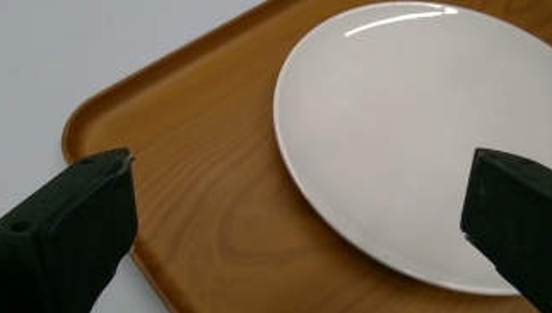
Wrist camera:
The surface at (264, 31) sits 11in from the camera.
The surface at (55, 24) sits 11in from the camera.
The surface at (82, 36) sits 11in from the camera.
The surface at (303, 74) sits 9in from the camera.
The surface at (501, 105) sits 10in from the camera.
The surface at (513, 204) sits 3in from the camera.
